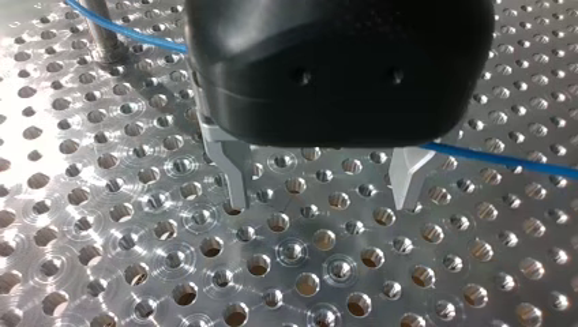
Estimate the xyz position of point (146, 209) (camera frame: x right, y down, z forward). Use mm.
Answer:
(-60, 13, 170)

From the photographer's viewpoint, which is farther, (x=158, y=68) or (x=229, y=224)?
(x=158, y=68)

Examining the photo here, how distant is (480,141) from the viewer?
202 mm

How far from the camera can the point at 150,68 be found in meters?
0.218

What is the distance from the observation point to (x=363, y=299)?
156 millimetres

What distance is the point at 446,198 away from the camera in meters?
0.183

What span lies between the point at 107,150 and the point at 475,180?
0.546 ft

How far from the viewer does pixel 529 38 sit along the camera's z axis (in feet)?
0.829

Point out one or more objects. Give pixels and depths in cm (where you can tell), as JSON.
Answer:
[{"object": "post", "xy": [102, 30], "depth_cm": 20.4}, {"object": "blue cable", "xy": [498, 160]}]

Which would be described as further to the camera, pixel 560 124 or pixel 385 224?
pixel 560 124

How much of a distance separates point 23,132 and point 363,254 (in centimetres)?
16.1

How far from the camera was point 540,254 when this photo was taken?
0.169 m

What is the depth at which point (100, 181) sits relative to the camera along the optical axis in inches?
6.95

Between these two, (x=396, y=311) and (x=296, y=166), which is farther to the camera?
(x=296, y=166)

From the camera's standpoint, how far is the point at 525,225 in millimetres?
177

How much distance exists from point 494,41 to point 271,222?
0.593 ft

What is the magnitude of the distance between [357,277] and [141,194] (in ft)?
0.313

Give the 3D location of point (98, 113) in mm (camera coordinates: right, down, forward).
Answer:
(-93, -30, 200)
